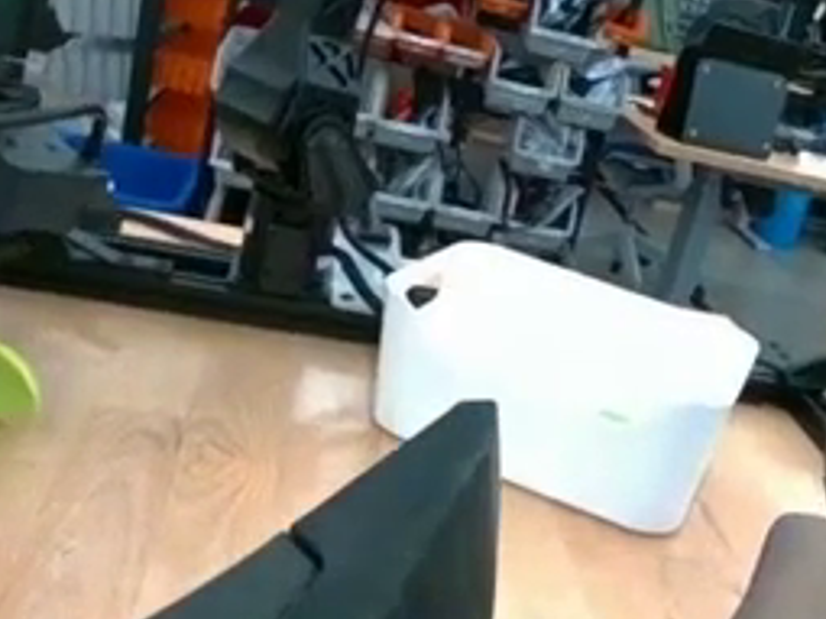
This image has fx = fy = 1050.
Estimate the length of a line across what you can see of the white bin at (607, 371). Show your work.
Physical span ≈ 18.2 cm
Opposite edges: (386, 309), (714, 438)
Span in the image = √((714 - 386)² + (438 - 309)²) = 352 px
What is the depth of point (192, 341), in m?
0.615
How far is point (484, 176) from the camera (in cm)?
237.8
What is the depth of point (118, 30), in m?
2.585
